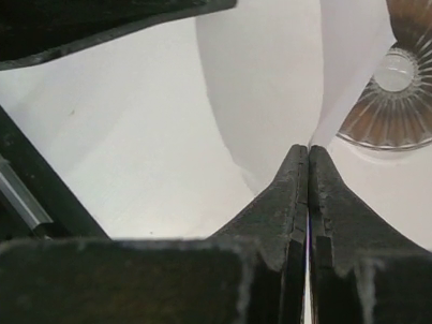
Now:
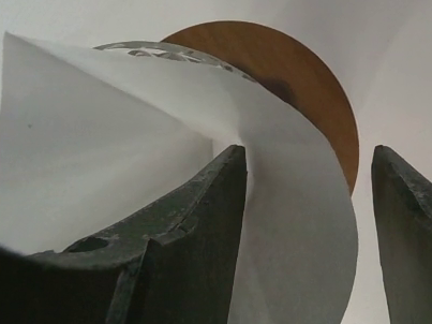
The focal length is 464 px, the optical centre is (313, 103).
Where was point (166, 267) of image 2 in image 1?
on the gripper
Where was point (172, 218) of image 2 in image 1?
on the gripper
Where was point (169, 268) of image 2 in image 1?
on the gripper
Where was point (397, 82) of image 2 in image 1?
out of view
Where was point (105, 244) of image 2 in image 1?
on the gripper
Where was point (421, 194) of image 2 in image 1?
on the gripper
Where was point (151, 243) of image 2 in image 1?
on the gripper
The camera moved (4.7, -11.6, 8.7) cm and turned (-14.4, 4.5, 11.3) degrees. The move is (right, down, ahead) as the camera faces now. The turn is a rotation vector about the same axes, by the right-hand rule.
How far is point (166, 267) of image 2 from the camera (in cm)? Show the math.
In image 1: it moves with the camera, so can't triangulate
Depth by eye ≈ 6.8 cm
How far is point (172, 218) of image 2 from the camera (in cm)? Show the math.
In image 1: it moves with the camera, so can't triangulate
Depth by eye ≈ 8.7 cm
